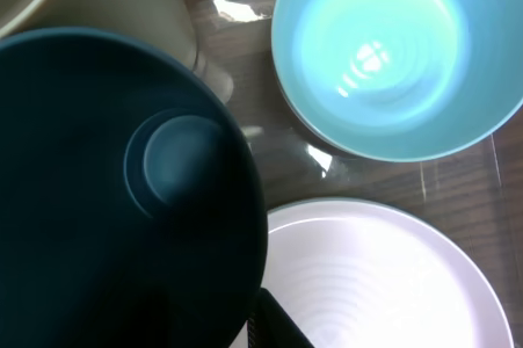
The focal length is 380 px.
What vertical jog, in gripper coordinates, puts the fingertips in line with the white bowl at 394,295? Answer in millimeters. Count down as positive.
97
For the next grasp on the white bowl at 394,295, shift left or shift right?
right
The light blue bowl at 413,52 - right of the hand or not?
yes
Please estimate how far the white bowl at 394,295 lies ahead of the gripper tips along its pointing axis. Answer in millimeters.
100
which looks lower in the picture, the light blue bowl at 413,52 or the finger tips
the finger tips
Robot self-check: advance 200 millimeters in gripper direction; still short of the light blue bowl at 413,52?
no
